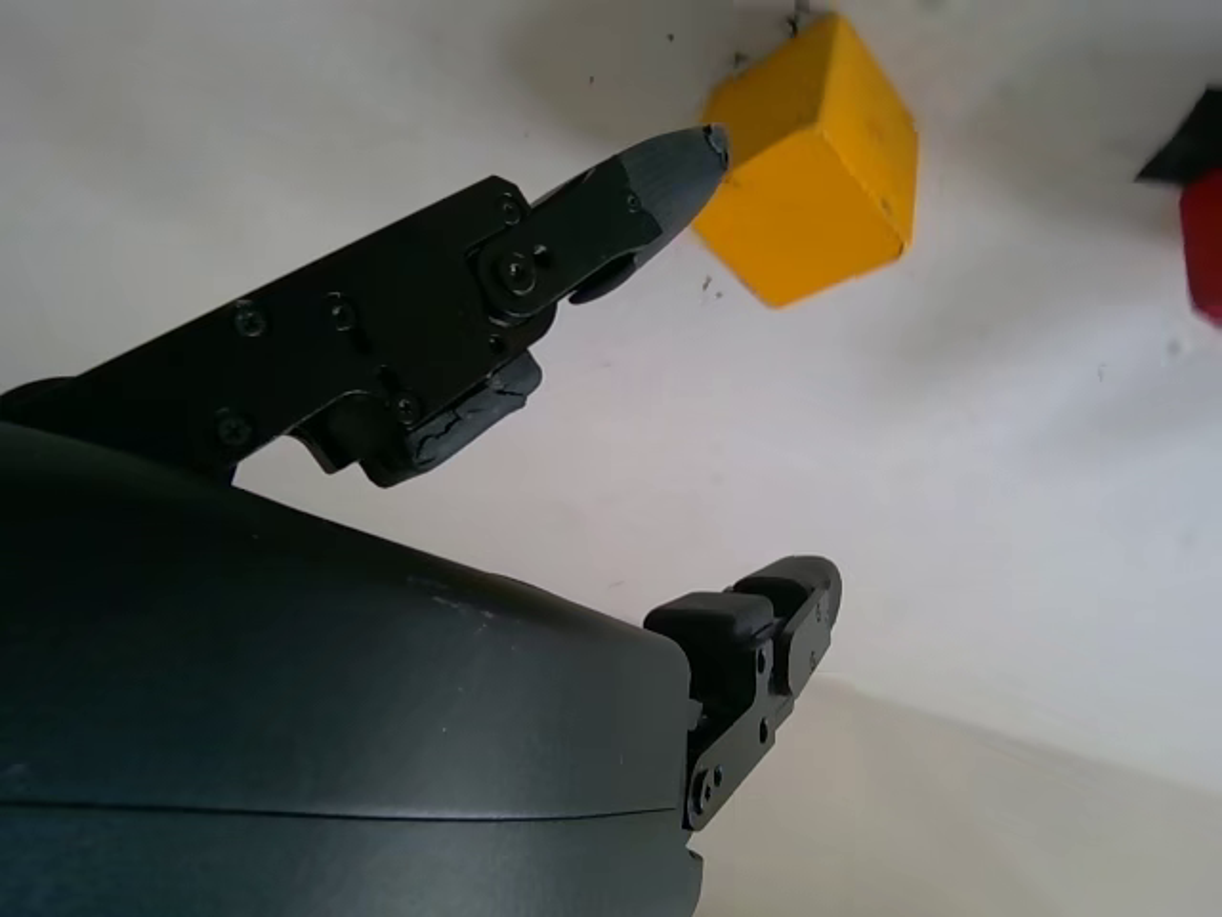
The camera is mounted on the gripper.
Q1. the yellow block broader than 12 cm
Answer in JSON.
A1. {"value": false}

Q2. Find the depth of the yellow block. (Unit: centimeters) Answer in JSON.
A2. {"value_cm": 18.1}

